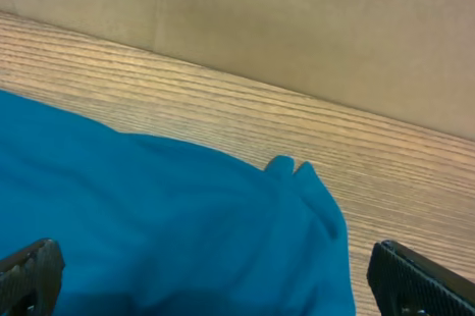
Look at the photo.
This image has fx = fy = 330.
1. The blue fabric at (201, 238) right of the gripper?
No
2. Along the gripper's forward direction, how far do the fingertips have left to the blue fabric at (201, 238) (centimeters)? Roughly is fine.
16 centimeters
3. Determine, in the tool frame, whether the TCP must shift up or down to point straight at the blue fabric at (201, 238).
Down
